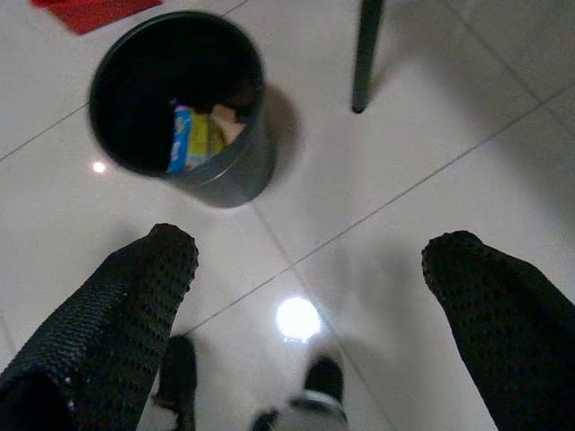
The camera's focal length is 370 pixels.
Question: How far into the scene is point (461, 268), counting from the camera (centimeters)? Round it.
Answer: 9 centimeters

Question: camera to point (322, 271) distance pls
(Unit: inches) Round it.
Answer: 26 inches

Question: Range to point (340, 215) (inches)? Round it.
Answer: 26 inches

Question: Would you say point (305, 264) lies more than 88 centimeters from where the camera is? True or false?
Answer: false

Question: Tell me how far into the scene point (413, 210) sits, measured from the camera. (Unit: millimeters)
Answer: 655 millimeters

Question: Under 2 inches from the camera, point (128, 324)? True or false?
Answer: false

